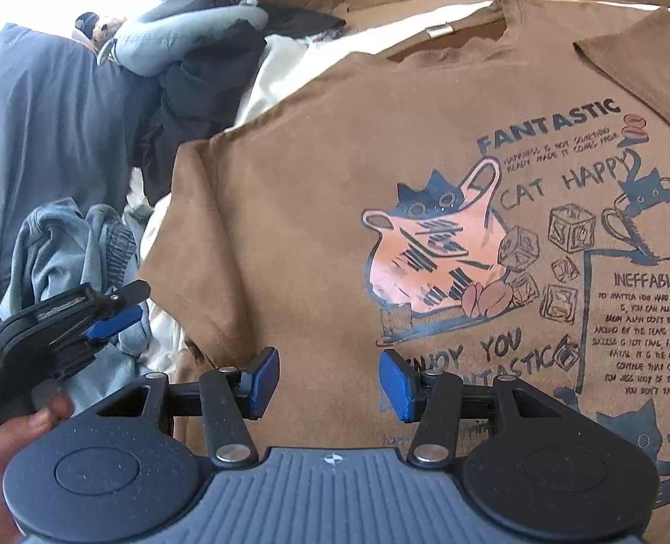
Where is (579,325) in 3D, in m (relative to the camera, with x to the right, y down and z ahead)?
(0.121, 0.026, 0.133)

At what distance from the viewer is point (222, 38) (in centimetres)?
33.7

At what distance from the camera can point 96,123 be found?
41.3cm

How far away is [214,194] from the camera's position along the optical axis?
317 millimetres

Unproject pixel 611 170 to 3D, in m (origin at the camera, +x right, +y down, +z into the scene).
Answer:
(0.169, -0.063, 0.147)

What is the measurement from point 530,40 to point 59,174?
2.174ft

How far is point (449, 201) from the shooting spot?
0.656ft

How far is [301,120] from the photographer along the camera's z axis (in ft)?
1.028

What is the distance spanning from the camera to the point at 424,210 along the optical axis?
8.12 inches

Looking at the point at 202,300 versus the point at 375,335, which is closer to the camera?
the point at 375,335

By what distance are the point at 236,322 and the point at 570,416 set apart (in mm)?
219

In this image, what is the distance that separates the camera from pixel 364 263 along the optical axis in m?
0.209

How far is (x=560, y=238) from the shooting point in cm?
15.5

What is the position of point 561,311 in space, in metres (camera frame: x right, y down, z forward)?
(0.114, 0.019, 0.141)

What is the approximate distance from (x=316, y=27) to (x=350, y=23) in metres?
0.067

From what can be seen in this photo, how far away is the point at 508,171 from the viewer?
18.6 cm

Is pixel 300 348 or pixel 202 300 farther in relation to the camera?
pixel 202 300

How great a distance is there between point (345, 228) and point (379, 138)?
0.084m

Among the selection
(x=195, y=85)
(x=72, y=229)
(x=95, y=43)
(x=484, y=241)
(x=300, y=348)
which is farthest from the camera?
(x=95, y=43)

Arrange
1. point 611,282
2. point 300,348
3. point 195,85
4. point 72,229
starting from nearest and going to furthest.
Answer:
point 611,282, point 300,348, point 72,229, point 195,85

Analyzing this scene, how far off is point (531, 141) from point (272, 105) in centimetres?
28.7

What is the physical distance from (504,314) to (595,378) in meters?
0.060

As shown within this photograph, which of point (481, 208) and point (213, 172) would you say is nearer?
point (481, 208)
